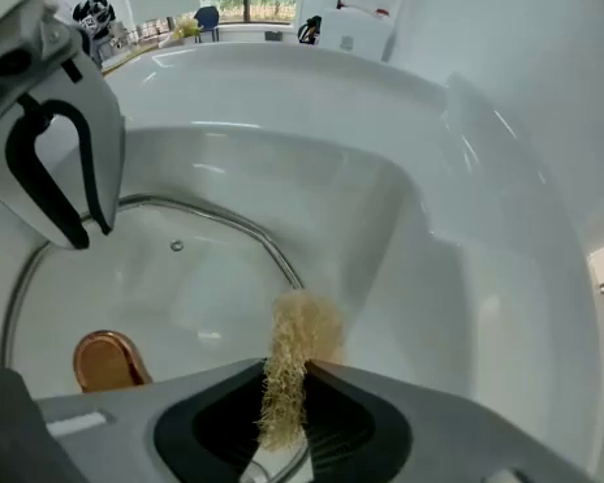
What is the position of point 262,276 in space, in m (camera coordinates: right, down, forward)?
(-0.039, 0.035, 0.189)

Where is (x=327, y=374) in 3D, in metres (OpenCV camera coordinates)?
(0.013, 0.062, 0.079)

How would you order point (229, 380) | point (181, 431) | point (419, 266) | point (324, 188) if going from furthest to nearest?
point (324, 188) > point (419, 266) > point (229, 380) > point (181, 431)

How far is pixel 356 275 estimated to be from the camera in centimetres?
16.6

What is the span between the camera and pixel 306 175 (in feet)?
0.497

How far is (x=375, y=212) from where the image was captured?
15.4cm

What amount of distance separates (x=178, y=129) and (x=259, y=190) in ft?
0.278

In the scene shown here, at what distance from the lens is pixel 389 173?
0.138m

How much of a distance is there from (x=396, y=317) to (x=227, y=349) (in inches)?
6.03

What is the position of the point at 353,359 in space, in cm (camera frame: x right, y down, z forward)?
(4.2, 9.3, 13.7)

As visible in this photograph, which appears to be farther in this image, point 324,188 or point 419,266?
point 324,188

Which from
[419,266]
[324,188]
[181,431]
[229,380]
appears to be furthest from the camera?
[324,188]

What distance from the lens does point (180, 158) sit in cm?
14.7

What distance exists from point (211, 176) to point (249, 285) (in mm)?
107

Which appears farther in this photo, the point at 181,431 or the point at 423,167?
the point at 423,167

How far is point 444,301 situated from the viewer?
88mm

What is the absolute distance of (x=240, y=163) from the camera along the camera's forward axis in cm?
14.8

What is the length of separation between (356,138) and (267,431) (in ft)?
0.637

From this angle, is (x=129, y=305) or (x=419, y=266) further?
(x=129, y=305)

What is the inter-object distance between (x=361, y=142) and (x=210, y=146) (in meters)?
0.116

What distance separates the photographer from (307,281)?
7.52 inches

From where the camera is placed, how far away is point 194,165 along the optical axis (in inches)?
5.92

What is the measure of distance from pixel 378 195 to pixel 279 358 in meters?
0.133
